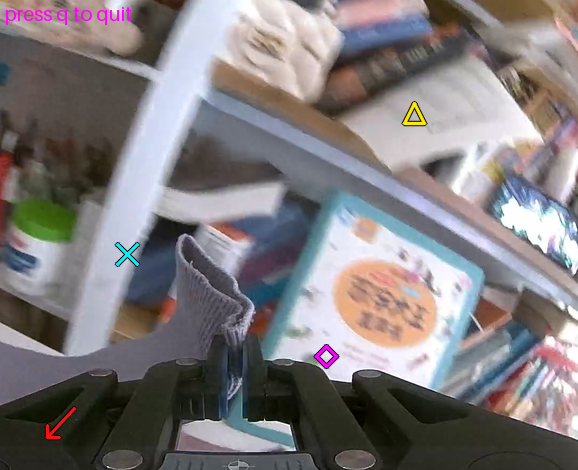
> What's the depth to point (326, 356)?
Around 41.9 cm
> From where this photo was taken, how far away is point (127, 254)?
Around 34.5 cm
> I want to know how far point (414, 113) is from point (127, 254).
Around 29.6 cm
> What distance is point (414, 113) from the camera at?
Around 34.3 cm
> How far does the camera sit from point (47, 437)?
Around 5.4 cm
